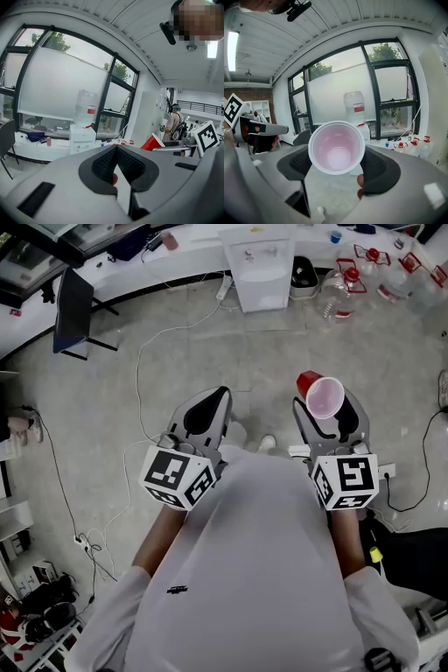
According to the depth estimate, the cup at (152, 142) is 0.5 ft from the camera.
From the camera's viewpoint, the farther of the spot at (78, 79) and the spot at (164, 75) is the spot at (164, 75).
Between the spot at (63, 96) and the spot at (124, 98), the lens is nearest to the spot at (63, 96).
